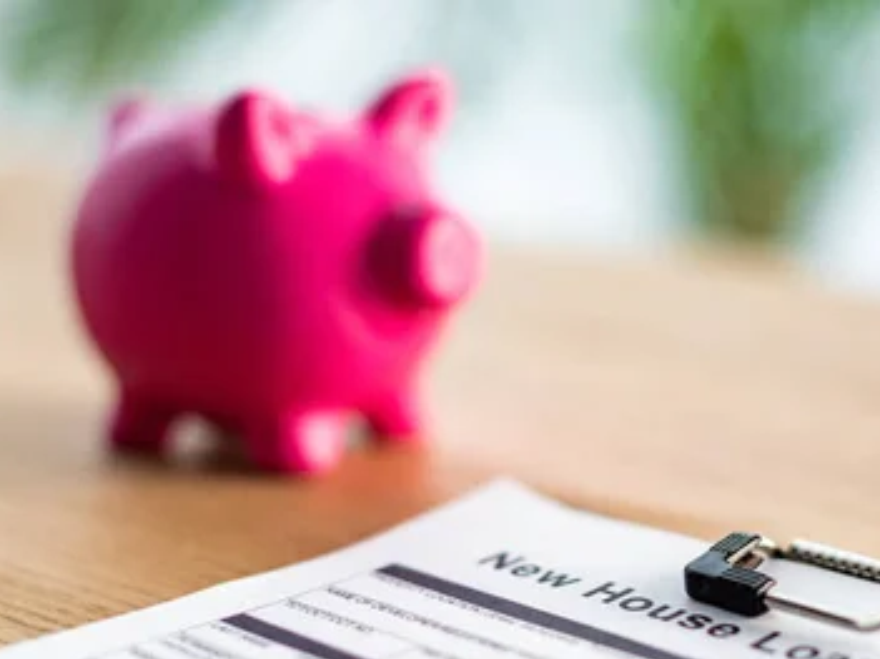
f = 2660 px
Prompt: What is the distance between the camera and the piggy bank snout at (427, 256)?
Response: 59.1 centimetres

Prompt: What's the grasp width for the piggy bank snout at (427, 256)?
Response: 2.4 centimetres

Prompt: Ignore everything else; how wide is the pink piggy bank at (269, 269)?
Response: 8.6 centimetres

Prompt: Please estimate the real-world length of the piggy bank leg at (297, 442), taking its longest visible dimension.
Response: 2.2 centimetres

